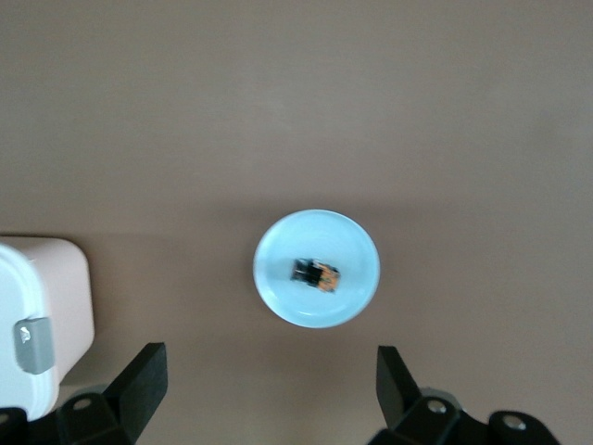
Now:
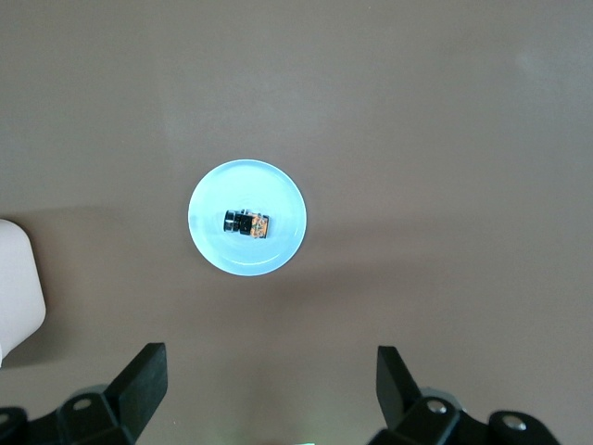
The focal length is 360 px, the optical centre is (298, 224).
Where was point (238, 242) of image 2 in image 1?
[302, 291]
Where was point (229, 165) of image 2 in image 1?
[305, 213]
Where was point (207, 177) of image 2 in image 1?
[280, 222]
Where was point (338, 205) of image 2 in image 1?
[411, 266]
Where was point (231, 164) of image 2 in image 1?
[307, 212]
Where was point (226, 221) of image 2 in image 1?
[296, 271]
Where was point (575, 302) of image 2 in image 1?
out of view
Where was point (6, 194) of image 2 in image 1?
[70, 212]
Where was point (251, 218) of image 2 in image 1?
[321, 271]
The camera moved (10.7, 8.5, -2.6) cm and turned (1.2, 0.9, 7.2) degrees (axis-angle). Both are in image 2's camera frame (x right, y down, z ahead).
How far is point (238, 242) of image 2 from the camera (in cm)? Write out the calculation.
Same point in image 1: (302, 291)
Lens distortion: small
With the camera's turn undone = (302, 291) rotated by (-1.2, -0.9, -7.2) degrees = (305, 298)
Shift in x = 305 - 238 = 67 px
Pixels from centre = 305 - 298 = 7 px
Depth = (focal length · move right - pixels from centre · move ahead) / shift = (360 · 10.7 - 7 · (-2.6)) / 67 = (3852 - (-18.2)) / 67 = 3870.2 / 67 = 57.8 cm
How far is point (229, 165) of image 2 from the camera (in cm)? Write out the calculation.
Same point in image 1: (305, 213)
Lens distortion: small
With the camera's turn undone = (305, 213) rotated by (-1.2, -0.9, -7.2) degrees = (298, 220)
Shift in x = 298 - 229 = 69 px
Pixels from centre = 298 - 298 = 0 px
Depth = (focal length · move right - pixels from centre · move ahead) / shift = (360 · 10.7 - 0 · (-2.6)) / 69 = (3852 - 0) / 69 = 3852 / 69 = 55.8 cm
